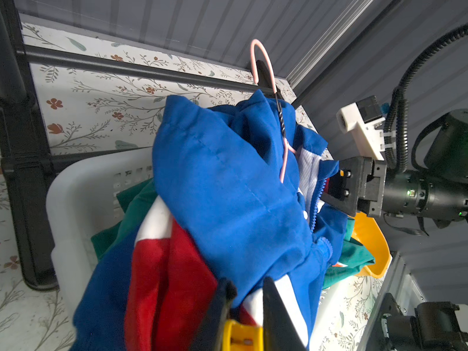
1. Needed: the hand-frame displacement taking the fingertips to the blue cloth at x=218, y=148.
left 16 millimetres, up 47 millimetres and forward 55 millimetres
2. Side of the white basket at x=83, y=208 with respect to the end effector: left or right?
left
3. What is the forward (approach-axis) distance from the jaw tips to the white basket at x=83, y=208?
74 millimetres
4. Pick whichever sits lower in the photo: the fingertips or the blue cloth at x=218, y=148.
the fingertips
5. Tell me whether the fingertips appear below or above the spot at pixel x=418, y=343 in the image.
above
